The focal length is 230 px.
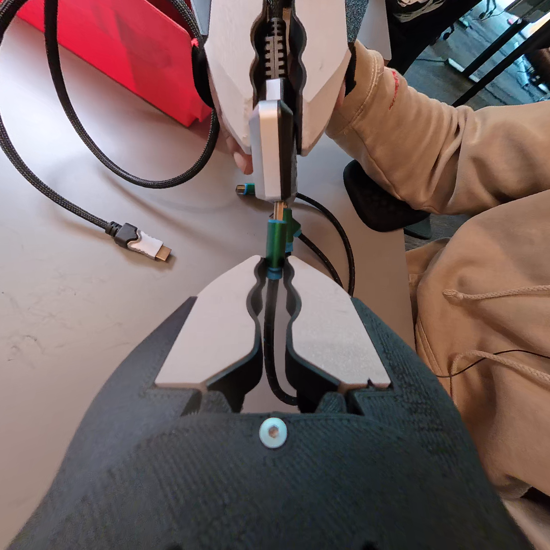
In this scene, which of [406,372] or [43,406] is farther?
[43,406]

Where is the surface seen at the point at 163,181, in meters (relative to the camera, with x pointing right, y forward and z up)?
(-0.107, 0.221, 0.089)

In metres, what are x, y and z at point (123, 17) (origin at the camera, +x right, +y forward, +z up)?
(-0.126, 0.192, 0.214)

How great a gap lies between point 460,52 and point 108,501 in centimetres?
413.8

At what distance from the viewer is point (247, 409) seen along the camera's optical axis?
0.744ft

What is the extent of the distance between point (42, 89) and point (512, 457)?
1.984 ft

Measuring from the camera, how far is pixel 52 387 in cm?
17.9

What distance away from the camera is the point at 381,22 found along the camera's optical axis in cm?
51.2

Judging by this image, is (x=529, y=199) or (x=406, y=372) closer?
(x=406, y=372)

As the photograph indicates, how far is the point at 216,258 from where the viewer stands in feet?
0.832

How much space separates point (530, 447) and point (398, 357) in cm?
30.0

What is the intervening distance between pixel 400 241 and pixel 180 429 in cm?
40.2

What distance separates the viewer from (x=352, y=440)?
49mm

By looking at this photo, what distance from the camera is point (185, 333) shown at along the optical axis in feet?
0.256

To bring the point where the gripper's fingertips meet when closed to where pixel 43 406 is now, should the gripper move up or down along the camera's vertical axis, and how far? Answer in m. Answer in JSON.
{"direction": "down", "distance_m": 0.109}

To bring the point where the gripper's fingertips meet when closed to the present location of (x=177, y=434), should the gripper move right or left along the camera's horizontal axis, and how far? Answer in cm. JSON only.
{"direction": "left", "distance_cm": 2.0}

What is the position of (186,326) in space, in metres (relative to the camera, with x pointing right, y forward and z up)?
(-0.031, 0.081, -0.018)

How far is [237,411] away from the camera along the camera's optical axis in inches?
8.20

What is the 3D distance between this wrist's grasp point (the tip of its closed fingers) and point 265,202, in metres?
0.173

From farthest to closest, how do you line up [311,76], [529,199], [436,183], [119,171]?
1. [436,183]
2. [529,199]
3. [119,171]
4. [311,76]

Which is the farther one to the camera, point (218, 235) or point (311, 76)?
point (218, 235)

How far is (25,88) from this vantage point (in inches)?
8.83

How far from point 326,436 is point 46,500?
0.055 meters

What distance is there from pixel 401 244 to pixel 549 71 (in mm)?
448

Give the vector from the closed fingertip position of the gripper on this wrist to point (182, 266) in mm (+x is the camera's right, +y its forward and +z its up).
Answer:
(-95, 94, -1)

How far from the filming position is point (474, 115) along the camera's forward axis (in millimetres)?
307

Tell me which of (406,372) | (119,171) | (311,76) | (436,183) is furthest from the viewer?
(436,183)
